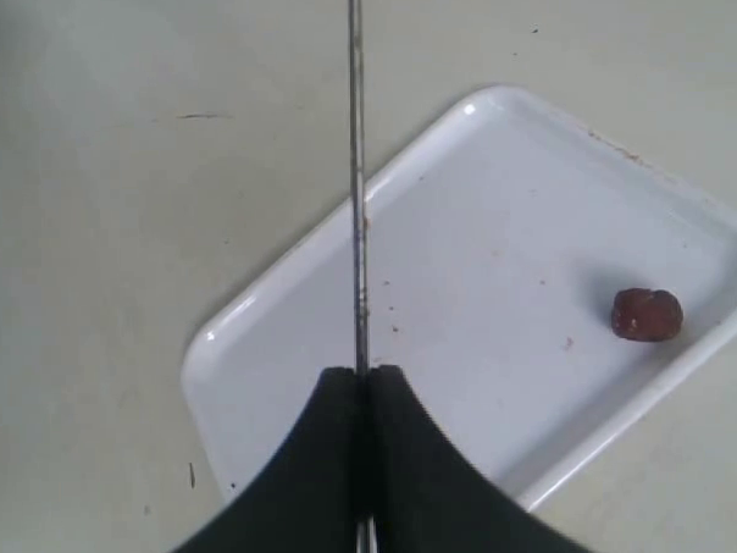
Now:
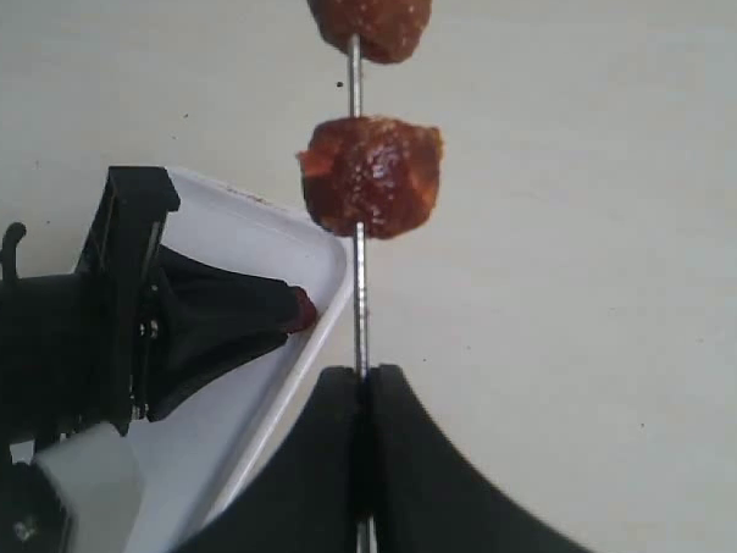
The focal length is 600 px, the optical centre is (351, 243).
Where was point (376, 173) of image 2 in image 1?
moved
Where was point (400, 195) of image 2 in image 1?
moved
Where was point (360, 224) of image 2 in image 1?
moved
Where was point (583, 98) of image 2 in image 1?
out of view
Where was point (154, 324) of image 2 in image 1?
moved
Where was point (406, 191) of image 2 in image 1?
moved
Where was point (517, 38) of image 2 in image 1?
out of view
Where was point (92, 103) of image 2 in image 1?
out of view
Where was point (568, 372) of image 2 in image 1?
out of view
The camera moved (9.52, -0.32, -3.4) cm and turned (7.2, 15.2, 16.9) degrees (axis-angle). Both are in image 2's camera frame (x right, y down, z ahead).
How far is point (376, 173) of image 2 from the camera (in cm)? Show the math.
Same point in image 1: it moved, so can't triangulate
Estimated depth: about 10.0 cm
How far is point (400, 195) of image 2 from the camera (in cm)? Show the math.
Same point in image 1: it moved, so can't triangulate
Estimated depth: about 10.1 cm
